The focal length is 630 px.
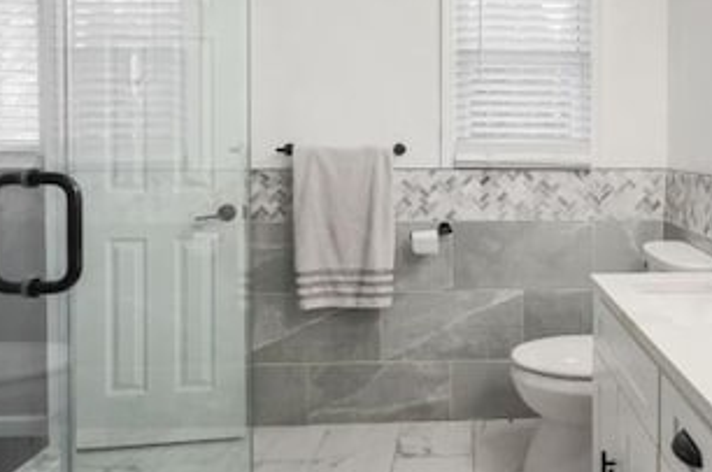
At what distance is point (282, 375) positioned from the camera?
2.78 meters

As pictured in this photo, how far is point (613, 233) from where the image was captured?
2.45 meters

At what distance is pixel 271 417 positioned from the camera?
2811 mm

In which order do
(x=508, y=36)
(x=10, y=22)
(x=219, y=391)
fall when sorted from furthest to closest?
1. (x=508, y=36)
2. (x=219, y=391)
3. (x=10, y=22)

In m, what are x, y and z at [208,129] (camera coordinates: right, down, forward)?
(-0.40, -0.32, 1.93)

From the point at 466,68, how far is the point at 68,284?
1632 millimetres

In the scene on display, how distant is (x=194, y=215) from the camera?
74.5 inches

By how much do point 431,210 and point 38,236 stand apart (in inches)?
57.4

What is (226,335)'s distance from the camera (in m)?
2.08

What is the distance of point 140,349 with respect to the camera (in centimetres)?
174

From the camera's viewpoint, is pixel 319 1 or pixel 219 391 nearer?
pixel 219 391

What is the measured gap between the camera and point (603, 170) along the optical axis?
7.96 feet

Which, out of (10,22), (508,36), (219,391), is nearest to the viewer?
(10,22)

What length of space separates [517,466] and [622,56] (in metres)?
1.63

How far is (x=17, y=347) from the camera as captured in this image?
1.59m

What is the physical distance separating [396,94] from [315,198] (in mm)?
527

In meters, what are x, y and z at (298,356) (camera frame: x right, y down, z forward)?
(-0.19, 0.47, 2.75)

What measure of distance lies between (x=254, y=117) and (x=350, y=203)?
0.54 m

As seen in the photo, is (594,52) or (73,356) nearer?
(73,356)

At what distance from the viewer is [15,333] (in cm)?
159

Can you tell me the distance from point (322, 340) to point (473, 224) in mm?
772

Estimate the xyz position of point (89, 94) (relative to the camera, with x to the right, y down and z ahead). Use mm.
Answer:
(-546, -317, 1482)

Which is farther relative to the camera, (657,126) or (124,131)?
(657,126)
